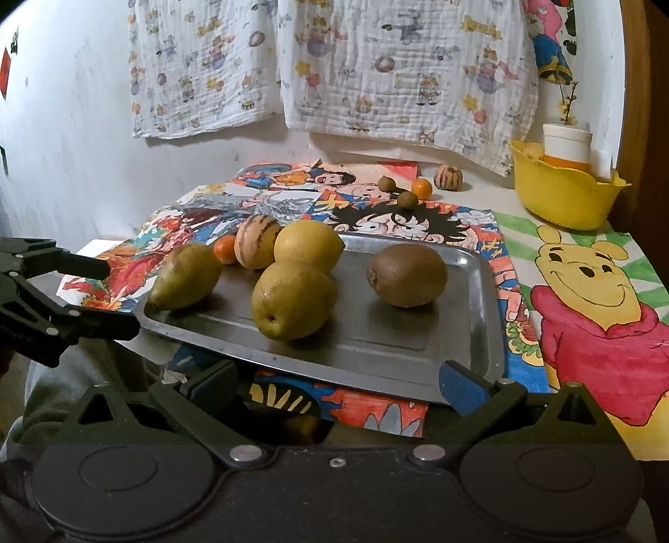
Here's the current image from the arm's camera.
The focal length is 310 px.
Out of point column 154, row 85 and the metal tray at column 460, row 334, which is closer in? metal tray at column 460, row 334
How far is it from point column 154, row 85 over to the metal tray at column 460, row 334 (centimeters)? 88.1
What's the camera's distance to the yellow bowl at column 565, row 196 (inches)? 13.1
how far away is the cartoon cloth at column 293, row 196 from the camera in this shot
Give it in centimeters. 48.4
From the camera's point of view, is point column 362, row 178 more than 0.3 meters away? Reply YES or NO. YES.
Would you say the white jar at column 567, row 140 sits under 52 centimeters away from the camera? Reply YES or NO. YES.
